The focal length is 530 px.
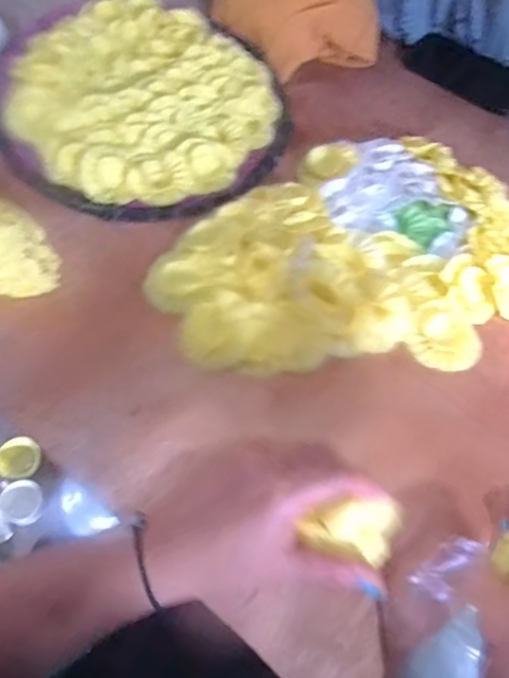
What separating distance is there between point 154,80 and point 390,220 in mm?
343

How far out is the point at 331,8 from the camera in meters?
0.66

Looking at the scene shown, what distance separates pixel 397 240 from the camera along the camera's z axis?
0.55m

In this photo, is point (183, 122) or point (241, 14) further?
point (241, 14)

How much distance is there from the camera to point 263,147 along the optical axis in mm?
609

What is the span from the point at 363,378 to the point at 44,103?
481 mm

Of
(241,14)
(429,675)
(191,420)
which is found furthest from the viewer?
(241,14)

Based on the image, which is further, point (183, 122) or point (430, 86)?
point (430, 86)

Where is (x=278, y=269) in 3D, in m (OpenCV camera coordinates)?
(0.024, -0.069, 0.522)

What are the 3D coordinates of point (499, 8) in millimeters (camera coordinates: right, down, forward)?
(314, -423, 659)

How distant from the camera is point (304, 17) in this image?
0.66 meters

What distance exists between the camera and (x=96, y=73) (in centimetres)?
64.9

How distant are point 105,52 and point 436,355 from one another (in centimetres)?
55.0

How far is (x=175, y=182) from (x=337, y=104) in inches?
9.31

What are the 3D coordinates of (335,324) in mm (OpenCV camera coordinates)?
(77, -14, 499)

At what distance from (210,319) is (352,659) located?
0.29 metres

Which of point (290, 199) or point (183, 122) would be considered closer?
point (290, 199)

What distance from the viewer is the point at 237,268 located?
0.52 metres

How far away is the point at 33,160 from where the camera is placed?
58.8 centimetres

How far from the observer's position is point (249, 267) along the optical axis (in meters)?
0.52

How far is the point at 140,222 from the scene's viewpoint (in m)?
0.58

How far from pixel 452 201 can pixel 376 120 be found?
161mm

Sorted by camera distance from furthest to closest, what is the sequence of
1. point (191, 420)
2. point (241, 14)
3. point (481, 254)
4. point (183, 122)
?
1. point (241, 14)
2. point (183, 122)
3. point (481, 254)
4. point (191, 420)
